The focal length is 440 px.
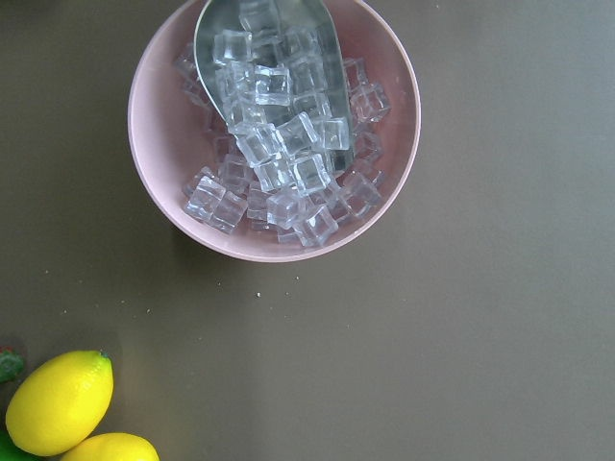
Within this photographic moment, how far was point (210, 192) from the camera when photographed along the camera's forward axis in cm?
33.0

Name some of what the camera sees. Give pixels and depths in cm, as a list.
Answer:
- metal scoop [215,29]: 30.3 cm

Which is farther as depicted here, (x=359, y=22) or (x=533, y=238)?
(x=533, y=238)

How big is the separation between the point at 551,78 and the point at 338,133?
0.227 m

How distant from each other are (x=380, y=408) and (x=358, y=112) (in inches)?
9.97

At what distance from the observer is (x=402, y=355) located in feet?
1.282

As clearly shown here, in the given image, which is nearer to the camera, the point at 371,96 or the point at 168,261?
the point at 371,96

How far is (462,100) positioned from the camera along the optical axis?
398 millimetres

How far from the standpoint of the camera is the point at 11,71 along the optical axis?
1.312 ft

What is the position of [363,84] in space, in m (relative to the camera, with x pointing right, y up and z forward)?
(0.043, 0.113, 0.348)

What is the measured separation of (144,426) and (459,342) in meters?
0.287

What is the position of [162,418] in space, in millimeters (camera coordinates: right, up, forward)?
(-128, -166, 390)

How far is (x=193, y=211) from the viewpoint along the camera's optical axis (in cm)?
32.6

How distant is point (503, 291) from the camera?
39.2 centimetres

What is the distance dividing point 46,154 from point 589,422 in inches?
21.15

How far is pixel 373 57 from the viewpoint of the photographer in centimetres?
33.1

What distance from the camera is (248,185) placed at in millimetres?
344

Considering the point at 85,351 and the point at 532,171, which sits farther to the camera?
the point at 532,171
